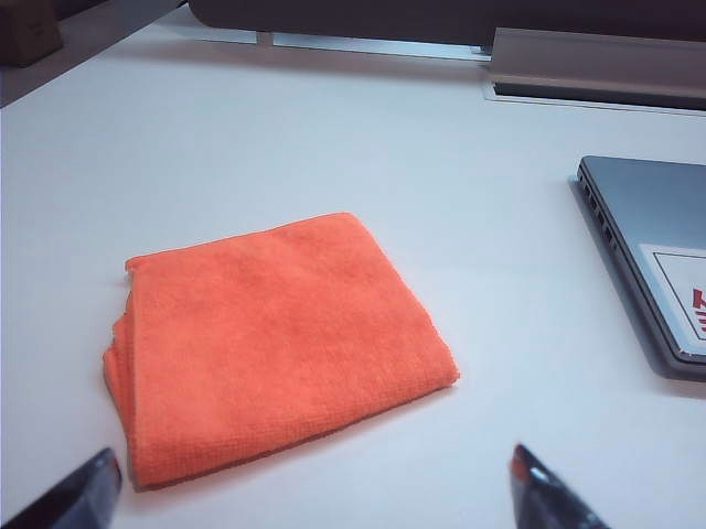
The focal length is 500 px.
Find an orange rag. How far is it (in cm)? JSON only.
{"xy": [275, 342], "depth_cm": 25.8}
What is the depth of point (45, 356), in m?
0.264
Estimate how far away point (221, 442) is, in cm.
21.1
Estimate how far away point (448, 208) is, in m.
0.398
